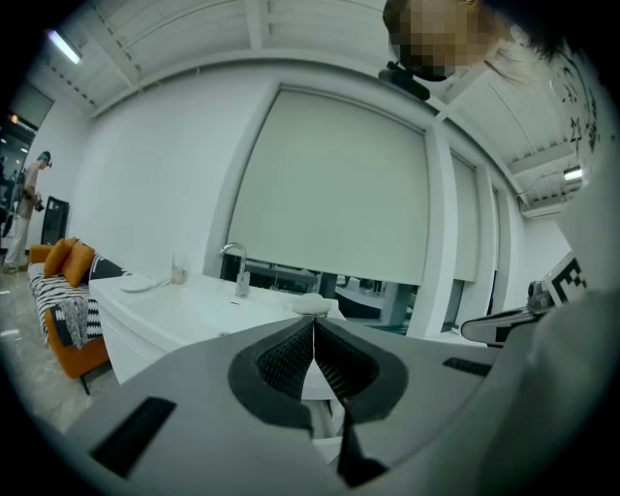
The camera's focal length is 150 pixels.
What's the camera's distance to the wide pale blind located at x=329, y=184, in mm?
971

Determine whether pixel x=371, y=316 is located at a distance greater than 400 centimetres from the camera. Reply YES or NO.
NO

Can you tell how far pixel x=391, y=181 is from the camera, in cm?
103.2

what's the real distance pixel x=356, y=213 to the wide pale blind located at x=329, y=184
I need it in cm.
27.8

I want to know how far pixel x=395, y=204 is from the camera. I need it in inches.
40.4

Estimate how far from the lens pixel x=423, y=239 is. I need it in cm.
105.0

